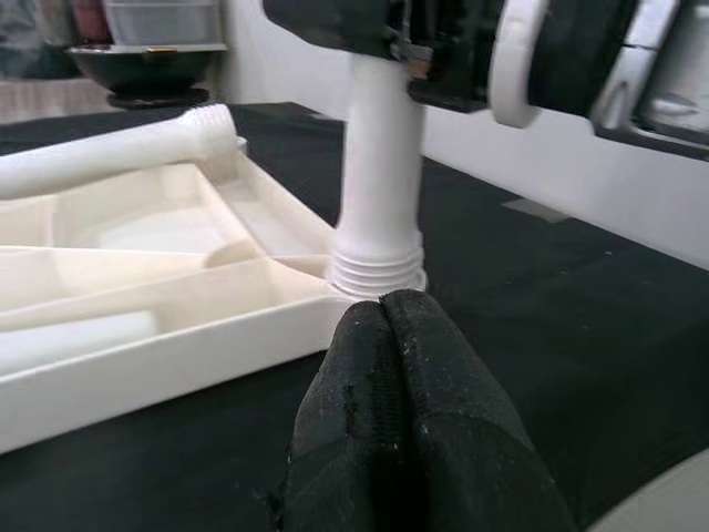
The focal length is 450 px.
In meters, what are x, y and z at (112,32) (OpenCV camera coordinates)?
(-0.585, -0.567, 1.068)

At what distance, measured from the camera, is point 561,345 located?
0.904 ft

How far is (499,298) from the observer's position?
318 millimetres

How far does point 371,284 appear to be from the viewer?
22.9 centimetres

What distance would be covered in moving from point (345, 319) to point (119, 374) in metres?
0.16

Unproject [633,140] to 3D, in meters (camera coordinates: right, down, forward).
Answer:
(0.091, -0.042, 0.146)

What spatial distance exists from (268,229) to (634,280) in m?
0.30

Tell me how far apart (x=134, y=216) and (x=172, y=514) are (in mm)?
283

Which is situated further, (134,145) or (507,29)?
(134,145)

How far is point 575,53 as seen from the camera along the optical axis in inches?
5.66

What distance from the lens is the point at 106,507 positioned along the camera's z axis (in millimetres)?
180

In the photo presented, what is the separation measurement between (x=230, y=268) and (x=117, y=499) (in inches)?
4.56

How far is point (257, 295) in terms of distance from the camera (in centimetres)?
25.1

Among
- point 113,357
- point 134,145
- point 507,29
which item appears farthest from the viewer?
point 134,145

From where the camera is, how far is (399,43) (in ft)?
0.55

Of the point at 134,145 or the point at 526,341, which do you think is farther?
the point at 134,145

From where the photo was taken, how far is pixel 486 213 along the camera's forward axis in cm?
46.0

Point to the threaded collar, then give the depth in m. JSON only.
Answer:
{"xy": [378, 266], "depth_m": 0.225}
